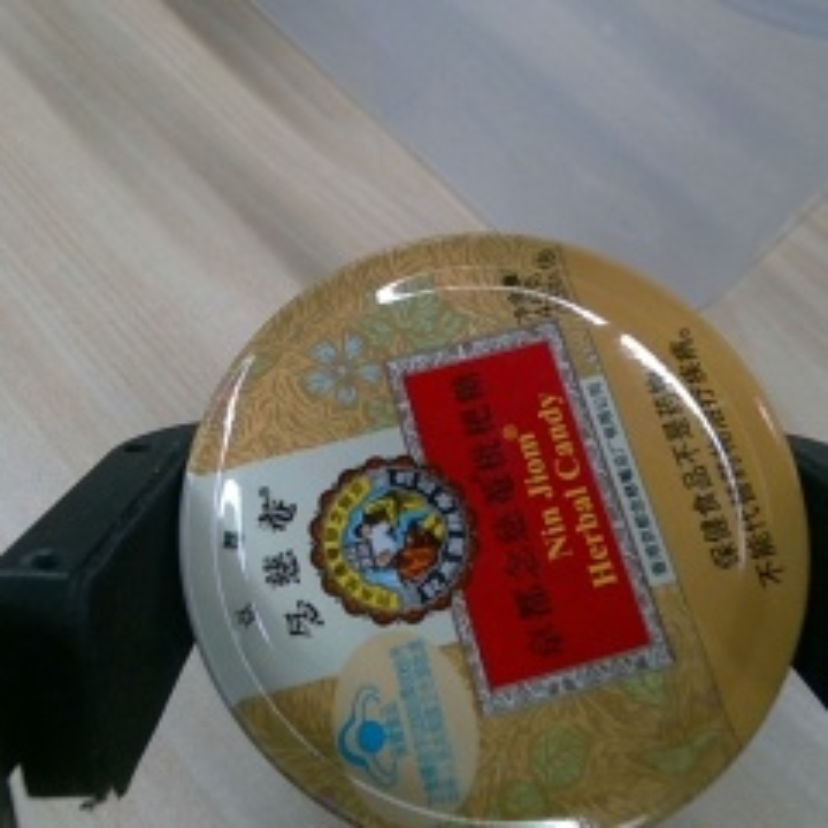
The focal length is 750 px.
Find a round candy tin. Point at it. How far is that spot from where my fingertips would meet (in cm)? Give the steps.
Where the fingertips would meet: at (461, 457), depth ≈ 11.2 cm
Round candy tin: at (491, 533), depth ≈ 7.2 cm
Forward = object depth − fingertip depth = 7.2 − 11.2 = -4.0 cm
Right of the fingertips ≈ 0.0 cm
Down from the fingertips ≈ 0.5 cm
Straight-line distance = √(forward² + right² + down²) = √((-4.0)² + 0.0² + 0.5²) = 4.0 cm
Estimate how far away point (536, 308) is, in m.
0.079
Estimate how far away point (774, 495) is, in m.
0.073
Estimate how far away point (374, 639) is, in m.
0.069
